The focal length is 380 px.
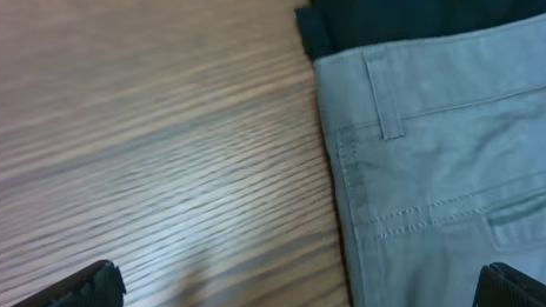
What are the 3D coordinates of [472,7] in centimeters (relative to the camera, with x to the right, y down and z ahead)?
(10.6, -7.8, 19.3)

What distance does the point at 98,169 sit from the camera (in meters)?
0.21

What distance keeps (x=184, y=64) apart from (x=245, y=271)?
0.12 metres

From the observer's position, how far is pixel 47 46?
0.725ft

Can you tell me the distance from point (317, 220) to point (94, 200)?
0.382 feet

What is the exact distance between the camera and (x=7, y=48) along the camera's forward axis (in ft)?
0.72

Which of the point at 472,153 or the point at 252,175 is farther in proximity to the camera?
the point at 252,175

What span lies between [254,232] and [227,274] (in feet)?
0.08

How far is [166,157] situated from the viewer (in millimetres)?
211

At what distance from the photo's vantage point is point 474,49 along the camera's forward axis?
192 mm

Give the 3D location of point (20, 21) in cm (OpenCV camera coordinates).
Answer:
(-14.3, -7.5, 22.3)

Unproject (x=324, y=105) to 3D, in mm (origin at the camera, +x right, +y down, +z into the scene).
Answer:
(27, -25, 194)

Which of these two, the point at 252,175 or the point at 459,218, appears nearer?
the point at 459,218

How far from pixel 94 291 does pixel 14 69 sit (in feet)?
0.60

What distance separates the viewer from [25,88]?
214 mm

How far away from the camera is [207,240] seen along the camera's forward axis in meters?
0.20

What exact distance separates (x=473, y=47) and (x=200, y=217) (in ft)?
0.56

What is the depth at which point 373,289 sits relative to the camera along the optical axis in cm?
18.1

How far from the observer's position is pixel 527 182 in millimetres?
187

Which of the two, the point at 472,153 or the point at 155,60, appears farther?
the point at 155,60

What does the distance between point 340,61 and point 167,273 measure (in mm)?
137
